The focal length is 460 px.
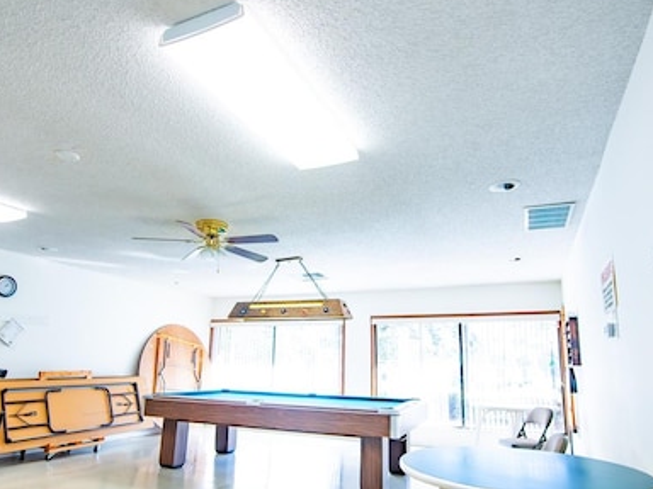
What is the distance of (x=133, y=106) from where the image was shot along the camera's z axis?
8.00ft

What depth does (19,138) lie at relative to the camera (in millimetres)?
2789

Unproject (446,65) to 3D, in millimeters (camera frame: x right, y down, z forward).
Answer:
(530, -788, 2119)

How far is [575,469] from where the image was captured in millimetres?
1953

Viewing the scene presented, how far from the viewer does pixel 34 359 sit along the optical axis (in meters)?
5.68

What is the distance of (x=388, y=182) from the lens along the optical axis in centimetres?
338

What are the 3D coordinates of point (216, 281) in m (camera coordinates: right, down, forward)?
(-1.76, 0.61, 7.24)

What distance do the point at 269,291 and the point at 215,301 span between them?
1612 millimetres

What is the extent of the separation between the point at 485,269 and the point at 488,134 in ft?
12.1

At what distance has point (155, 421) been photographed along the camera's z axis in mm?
6938

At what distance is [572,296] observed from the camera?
523cm

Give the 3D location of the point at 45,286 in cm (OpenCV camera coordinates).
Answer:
(-377, 57, 599)

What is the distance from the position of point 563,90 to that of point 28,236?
514 centimetres

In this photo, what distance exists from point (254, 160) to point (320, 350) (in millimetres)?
5580

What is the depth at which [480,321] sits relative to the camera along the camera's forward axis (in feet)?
23.2

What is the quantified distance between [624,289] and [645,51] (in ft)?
3.98

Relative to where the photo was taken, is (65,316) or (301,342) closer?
(65,316)

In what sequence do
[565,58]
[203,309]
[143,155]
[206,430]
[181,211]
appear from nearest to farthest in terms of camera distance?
1. [565,58]
2. [143,155]
3. [181,211]
4. [206,430]
5. [203,309]

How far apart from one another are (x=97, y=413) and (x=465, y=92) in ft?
18.9

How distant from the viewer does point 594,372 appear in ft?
12.8

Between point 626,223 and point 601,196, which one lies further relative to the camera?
point 601,196

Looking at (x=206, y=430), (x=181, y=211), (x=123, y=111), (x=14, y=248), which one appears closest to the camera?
(x=123, y=111)

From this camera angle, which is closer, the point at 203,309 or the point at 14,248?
the point at 14,248
